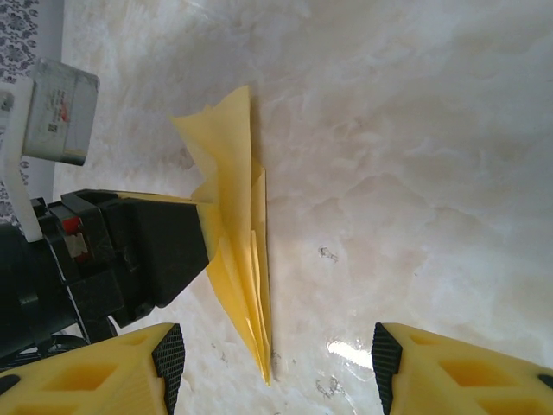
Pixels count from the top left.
Operator: Let me check the distance from point [112, 326] to point [130, 247]. Report lengths in cm. Answer in a sentence.
Robot: The vector from point [112, 326] to point [130, 247] has a length of 3.7 centimetres.
Operator: Estimate the distance that separates point [263, 143] and point [85, 222]. Report lengths in cm. Answer in a sentence.
Robot: The actual distance between point [263, 143] and point [85, 222] is close to 12.4 centimetres.
Operator: What's the camera's distance to point [119, 49] (cm)? Answer in a sentence.
Robot: The distance from the camera to point [119, 49] is 43.1 centimetres.
Operator: From the camera, how far is point [112, 326] (cm)? Answer in a sentence.
Robot: The distance from the camera to point [112, 326] is 15.1 centimetres.
Operator: Please identify which of point [206, 303] and point [263, 143] is nearest the camera. Answer in a sentence.
Robot: Out of point [206, 303] and point [263, 143], closest to the camera is point [263, 143].
Operator: Estimate how far point [119, 49] lies from point [236, 310] in the physical scene. Report lengths in cm. Answer in a sentence.
Robot: The actual distance between point [236, 310] and point [119, 49] is close to 38.1 centimetres.
Operator: I'd like the distance from the camera to point [85, 222]. Report lengths in cm. Answer in a sentence.
Robot: The camera sees point [85, 222] at a depth of 14.3 centimetres.
